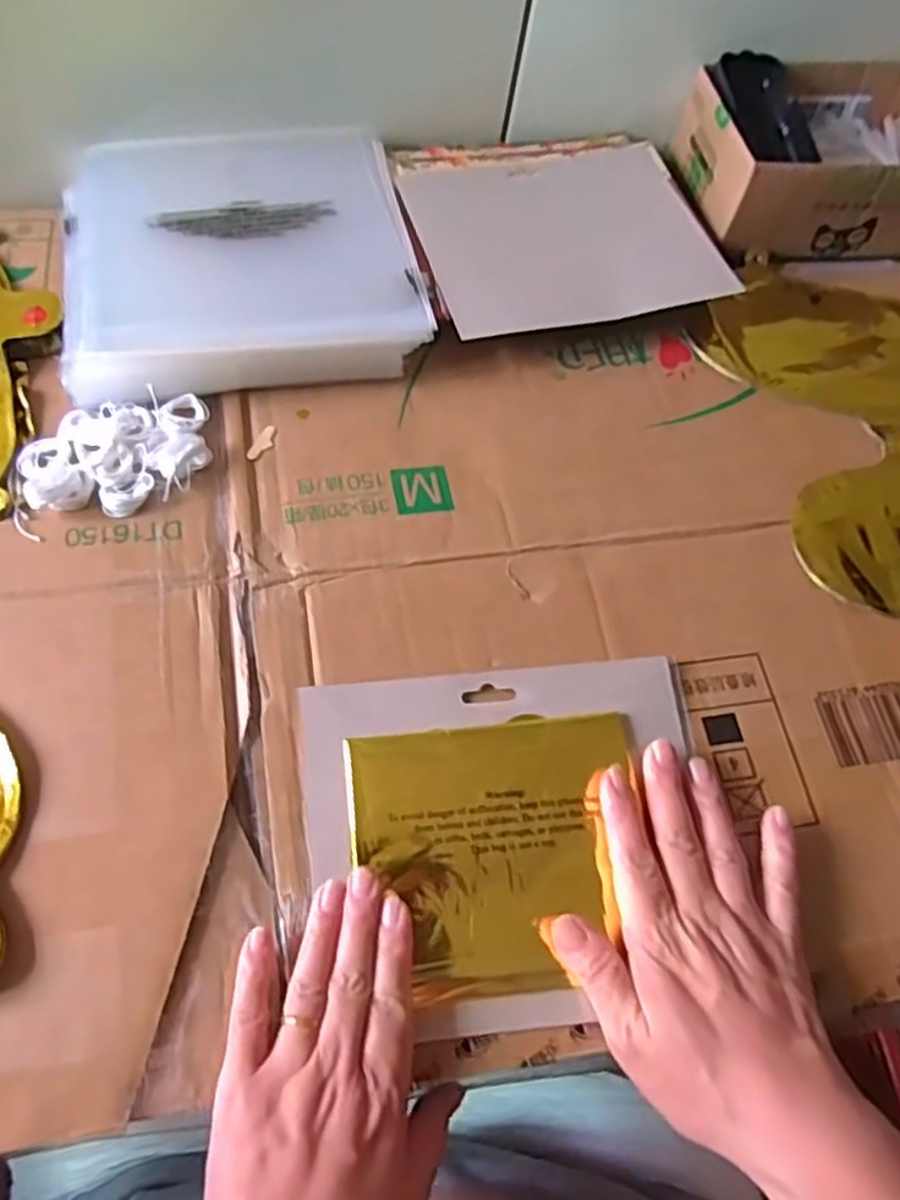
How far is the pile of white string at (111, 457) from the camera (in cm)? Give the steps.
Opposite edges: (11, 489), (208, 443)
Real size ≈ 11.5 cm
Apparent size = √((208 − 11)² + (489 − 443)²) = 202 px
Focal length ≈ 790 px
Depth = focal length × real size / apparent size = 790 × 11.5 / 202 = 45.0 cm
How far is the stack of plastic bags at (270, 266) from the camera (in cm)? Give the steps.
Opposite edges: (63, 285), (427, 285)
Real size ≈ 23.9 cm
Apparent size = 427 − 63 = 364 px
Depth = focal length × real size / apparent size = 790 × 23.9 / 364 = 51.9 cm
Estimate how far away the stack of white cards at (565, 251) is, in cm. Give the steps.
Opposite edges: (390, 160), (741, 289)
Real size ≈ 25.6 cm
Apparent size = √((741 − 390)² + (289 − 160)²) = 374 px
Depth = focal length × real size / apparent size = 790 × 25.6 / 374 = 54.1 cm
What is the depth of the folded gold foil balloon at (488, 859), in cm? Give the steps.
Opposite edges: (488, 725), (488, 996)
Real size ≈ 13.1 cm
Apparent size = 996 − 725 = 271 px
Depth = focal length × real size / apparent size = 790 × 13.1 / 271 = 38.2 cm
